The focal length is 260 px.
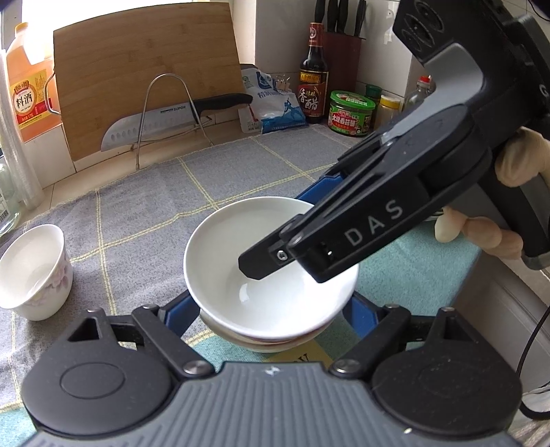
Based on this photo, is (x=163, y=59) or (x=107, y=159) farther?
(x=107, y=159)

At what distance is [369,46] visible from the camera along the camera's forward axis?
0.49 m

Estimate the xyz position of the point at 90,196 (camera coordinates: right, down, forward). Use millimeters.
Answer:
(-283, -53, 324)

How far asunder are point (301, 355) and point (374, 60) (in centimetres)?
64.7

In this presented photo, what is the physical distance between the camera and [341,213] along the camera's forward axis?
0.252 ft

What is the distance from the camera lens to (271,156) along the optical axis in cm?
42.3

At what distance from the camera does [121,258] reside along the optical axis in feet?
0.82

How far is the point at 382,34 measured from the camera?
1.448ft

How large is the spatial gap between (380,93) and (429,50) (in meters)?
0.51

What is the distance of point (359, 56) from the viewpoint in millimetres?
502

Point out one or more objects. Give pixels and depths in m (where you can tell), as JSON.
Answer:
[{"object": "cutting board", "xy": [144, 76], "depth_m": 0.341}, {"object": "floral bowl", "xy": [33, 272]}, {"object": "plain white bowl", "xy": [276, 306], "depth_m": 0.167}, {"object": "knife", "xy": [165, 124], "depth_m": 0.392}]

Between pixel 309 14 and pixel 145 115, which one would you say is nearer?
pixel 145 115

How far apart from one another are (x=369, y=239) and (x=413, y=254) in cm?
23.9

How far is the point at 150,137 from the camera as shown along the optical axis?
1.271 feet

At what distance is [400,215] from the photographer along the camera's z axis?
0.07m

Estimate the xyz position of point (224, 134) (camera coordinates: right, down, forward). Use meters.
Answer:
(-0.098, -0.197, 0.497)

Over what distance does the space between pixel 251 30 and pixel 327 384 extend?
2.091ft

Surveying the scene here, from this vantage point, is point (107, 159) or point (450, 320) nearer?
point (450, 320)
